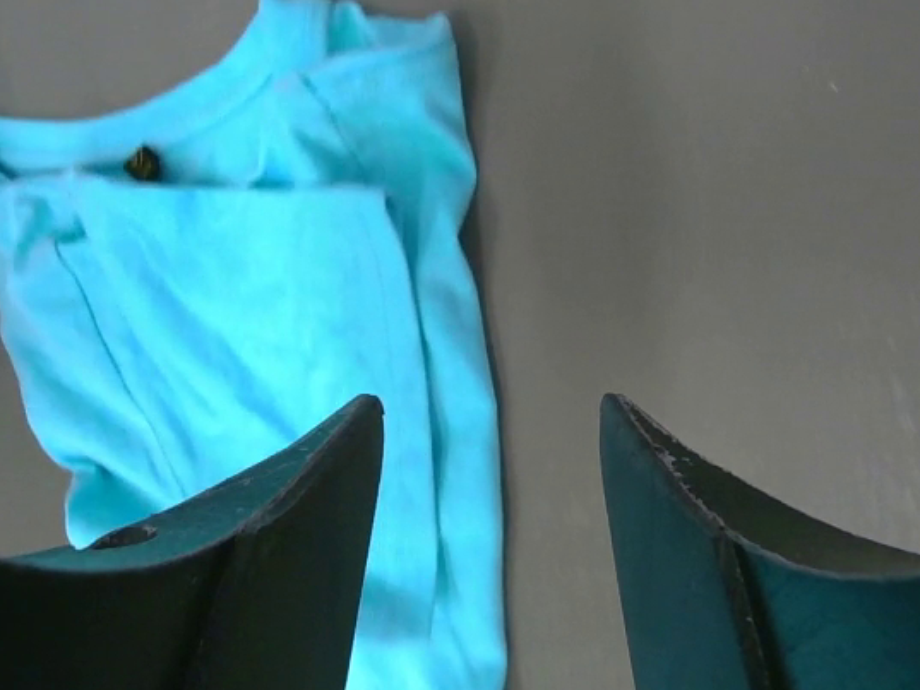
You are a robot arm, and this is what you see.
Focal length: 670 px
### From the fingertips, how far forward (along the gripper axis) is the turquoise cloth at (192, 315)? (in m) No need to be exact.
0.09m

### What's the horizontal offset of the turquoise cloth from the tool tip in this view? (in m) No need to be exact.
0.12m left

